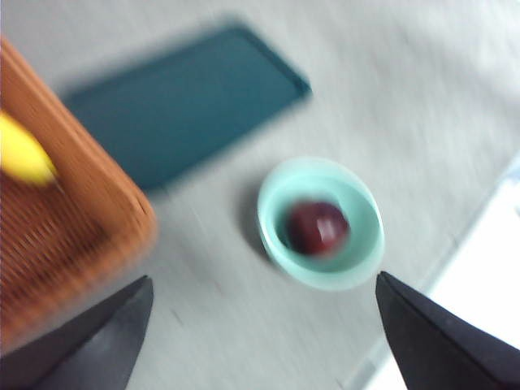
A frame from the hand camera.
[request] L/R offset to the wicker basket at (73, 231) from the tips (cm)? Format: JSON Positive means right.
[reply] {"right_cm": -17.0}
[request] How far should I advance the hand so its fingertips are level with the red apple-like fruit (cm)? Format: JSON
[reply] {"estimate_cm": 20.0}
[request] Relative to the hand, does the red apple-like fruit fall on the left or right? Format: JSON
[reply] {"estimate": "right"}
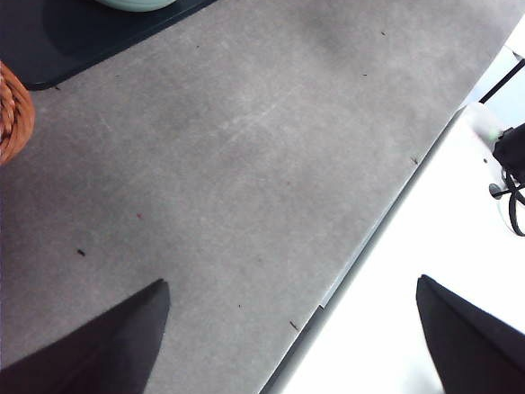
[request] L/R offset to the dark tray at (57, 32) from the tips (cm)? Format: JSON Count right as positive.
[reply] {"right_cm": -17.9}
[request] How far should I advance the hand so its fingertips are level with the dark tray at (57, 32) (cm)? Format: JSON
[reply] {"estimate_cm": 22.3}
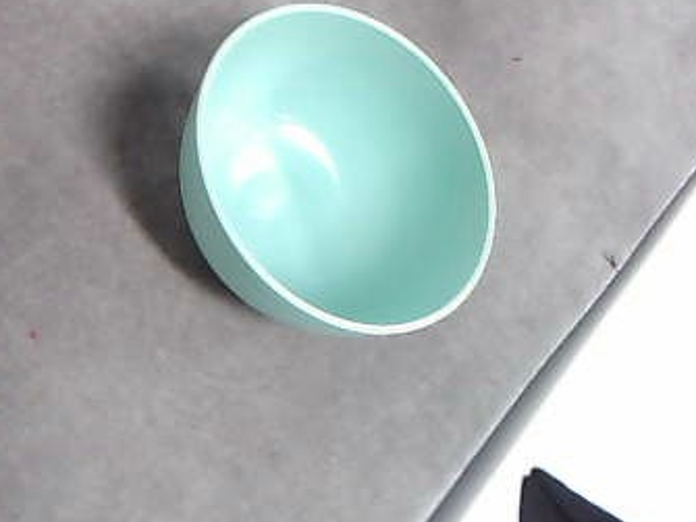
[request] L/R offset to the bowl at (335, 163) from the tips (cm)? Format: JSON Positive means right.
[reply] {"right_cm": 3.0}
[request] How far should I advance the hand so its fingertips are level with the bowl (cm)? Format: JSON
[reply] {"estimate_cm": 26.2}
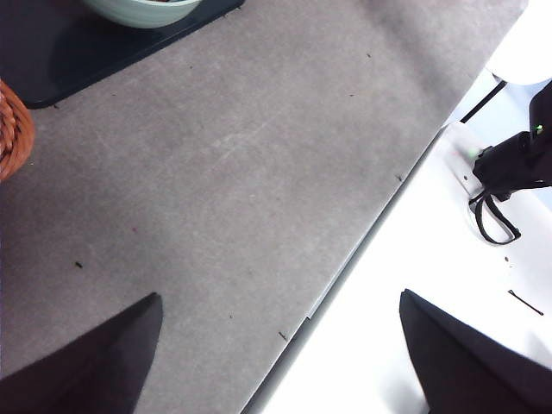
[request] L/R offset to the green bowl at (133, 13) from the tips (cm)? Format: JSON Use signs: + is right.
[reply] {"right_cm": -11.0}
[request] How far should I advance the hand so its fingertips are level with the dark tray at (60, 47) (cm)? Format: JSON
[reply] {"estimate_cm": 22.8}
